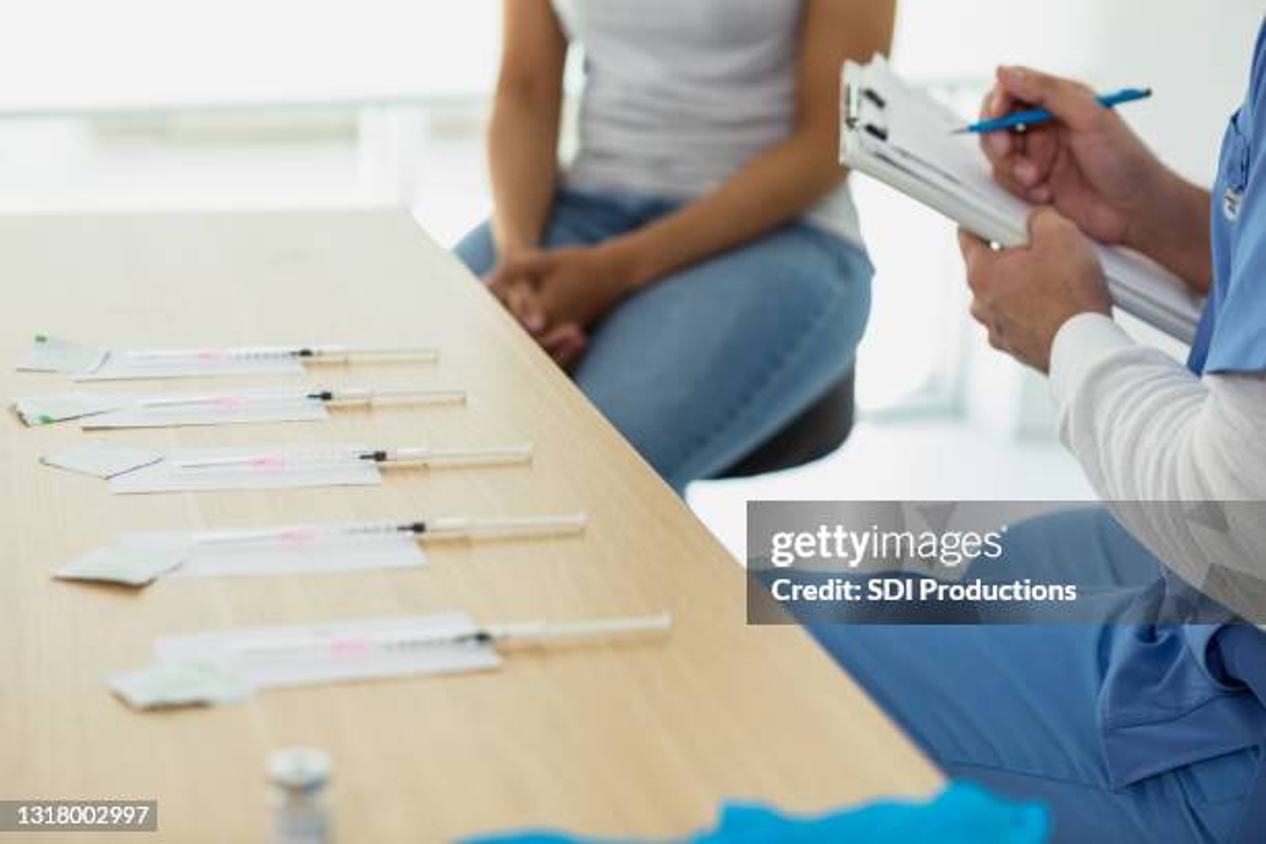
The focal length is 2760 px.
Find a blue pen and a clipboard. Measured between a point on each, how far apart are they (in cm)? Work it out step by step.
Blue pen: at (1047, 116), depth ≈ 193.2 cm
Clipboard: at (973, 193), depth ≈ 184.5 cm
Difference across the image ≈ 8.8 cm
Depth difference = 193.2 - 184.5 = 8.7 cm
Distance = sqrt(difference across the image^2 + depth difference^2) = sqrt(8.8^2 + 8.7^2) = 12.4 cm
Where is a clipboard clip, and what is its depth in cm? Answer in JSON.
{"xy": [861, 102], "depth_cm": 184.7}
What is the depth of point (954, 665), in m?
1.683
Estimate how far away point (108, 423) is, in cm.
165.0
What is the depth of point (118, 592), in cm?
143.9
